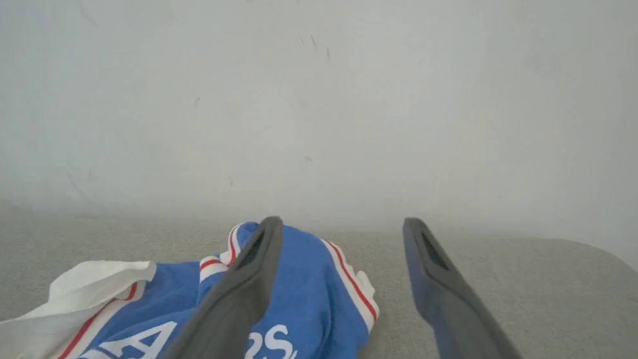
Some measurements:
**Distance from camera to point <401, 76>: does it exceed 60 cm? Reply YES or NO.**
NO

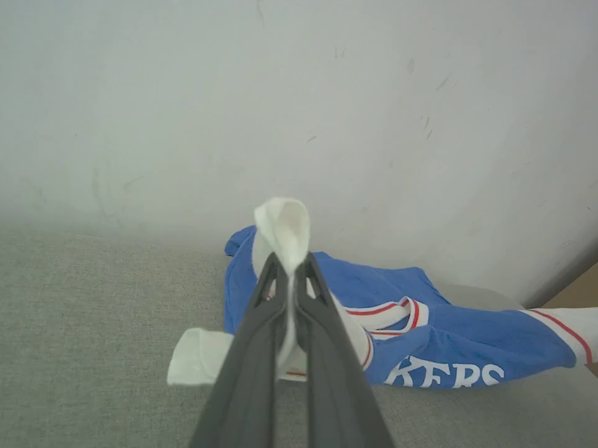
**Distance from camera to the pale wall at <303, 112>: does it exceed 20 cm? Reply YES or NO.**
YES

